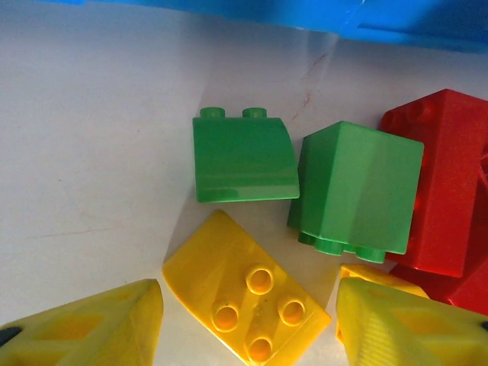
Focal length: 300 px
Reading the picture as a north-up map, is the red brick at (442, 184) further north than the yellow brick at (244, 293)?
yes
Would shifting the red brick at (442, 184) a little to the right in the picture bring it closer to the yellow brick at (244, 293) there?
no
